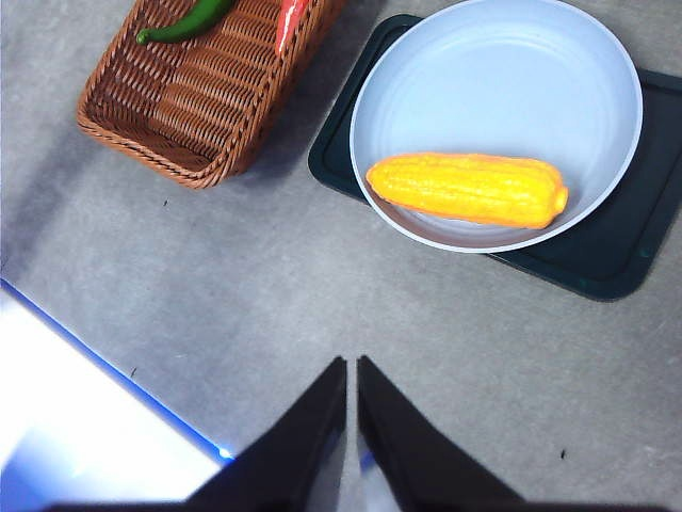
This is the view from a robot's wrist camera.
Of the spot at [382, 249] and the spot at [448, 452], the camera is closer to the spot at [448, 452].
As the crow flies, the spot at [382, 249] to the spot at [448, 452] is 30.0 cm.
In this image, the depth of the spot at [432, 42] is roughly 38.1 cm.
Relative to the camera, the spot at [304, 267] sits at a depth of 39.2 cm.
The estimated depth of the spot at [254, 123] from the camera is 37.1 cm.
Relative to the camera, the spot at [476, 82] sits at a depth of 37.3 cm.
